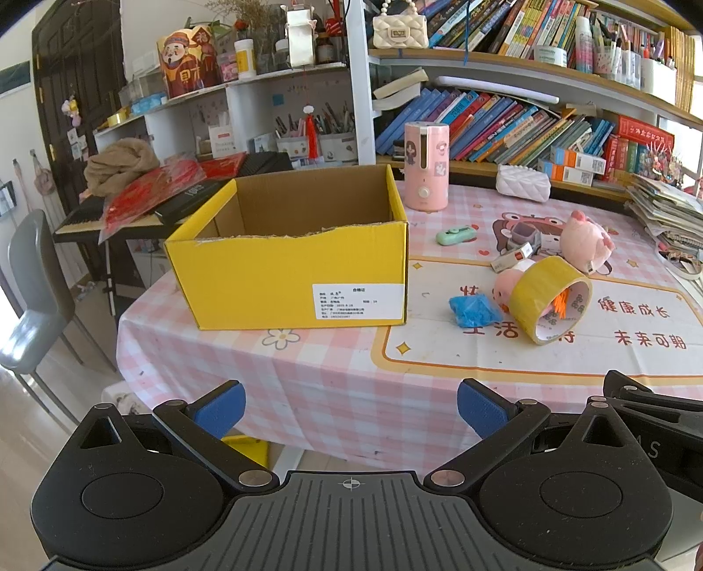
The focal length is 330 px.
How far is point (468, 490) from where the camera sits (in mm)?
56

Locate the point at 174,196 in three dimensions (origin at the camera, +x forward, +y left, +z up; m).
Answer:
(0.701, 0.446, 0.265)

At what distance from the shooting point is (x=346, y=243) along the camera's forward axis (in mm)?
286

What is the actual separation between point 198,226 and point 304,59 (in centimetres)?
51.7

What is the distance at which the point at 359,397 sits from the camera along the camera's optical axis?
31.2 cm

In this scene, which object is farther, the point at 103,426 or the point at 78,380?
the point at 78,380

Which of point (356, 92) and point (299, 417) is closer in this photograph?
point (299, 417)

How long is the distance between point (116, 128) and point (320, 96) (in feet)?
2.95

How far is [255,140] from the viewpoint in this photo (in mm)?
909

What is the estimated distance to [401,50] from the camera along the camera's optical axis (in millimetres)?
566

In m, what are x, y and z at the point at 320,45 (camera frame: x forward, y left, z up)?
(0.659, 0.086, 0.675)

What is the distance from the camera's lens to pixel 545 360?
0.29 metres

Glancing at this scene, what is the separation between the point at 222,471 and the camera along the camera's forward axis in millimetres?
60

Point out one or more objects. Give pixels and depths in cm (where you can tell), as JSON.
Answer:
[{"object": "grey chair", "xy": [31, 286]}, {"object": "keyboard piano", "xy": [86, 211], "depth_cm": 85.1}]

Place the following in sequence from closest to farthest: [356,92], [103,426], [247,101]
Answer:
[103,426] → [356,92] → [247,101]

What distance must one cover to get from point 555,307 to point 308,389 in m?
0.27

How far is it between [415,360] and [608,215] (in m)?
0.67

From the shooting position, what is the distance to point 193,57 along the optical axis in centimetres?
70.2
